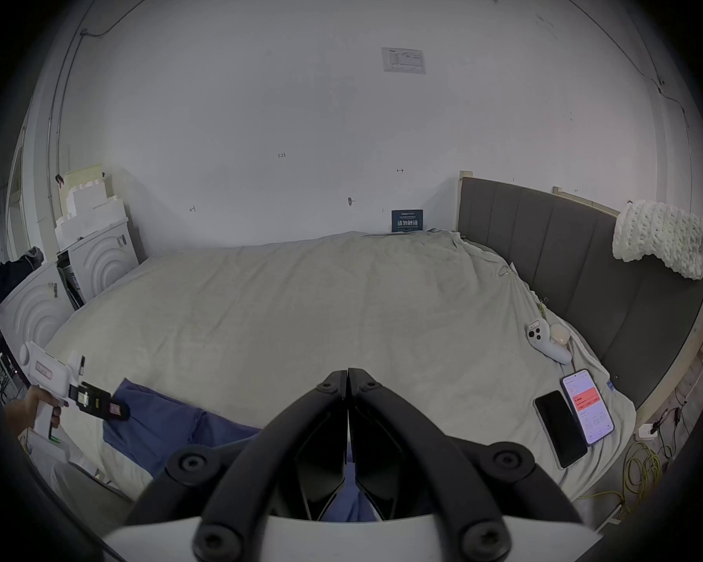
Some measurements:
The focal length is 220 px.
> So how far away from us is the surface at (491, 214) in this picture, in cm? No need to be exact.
73
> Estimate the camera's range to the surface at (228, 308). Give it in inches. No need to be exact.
23
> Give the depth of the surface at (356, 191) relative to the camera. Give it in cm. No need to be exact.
110
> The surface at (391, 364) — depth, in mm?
406
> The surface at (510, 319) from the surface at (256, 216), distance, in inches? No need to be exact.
49
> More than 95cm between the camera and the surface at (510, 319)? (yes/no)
no
